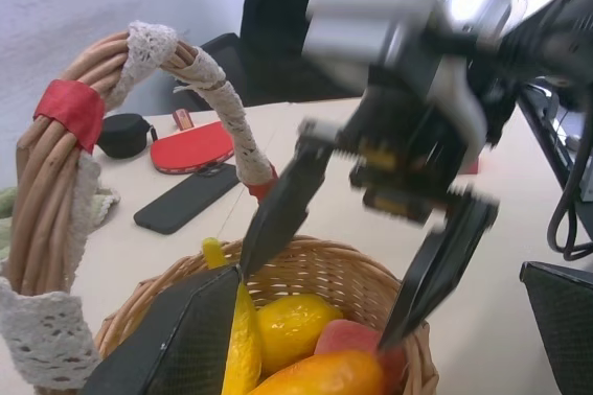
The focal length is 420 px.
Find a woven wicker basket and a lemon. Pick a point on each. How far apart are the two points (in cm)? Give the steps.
Woven wicker basket: at (331, 271), depth ≈ 30.8 cm
Lemon: at (291, 323), depth ≈ 27.8 cm
Gap across the image ≈ 4.2 cm
Depth gap = 30.8 − 27.8 = 3.0 cm
Total distance = √(gap across the image² + depth gap²) = √(4.2² + 3.0²) = 5.2 cm
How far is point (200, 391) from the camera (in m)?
0.075
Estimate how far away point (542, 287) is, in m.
0.095
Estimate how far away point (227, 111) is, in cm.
18.8
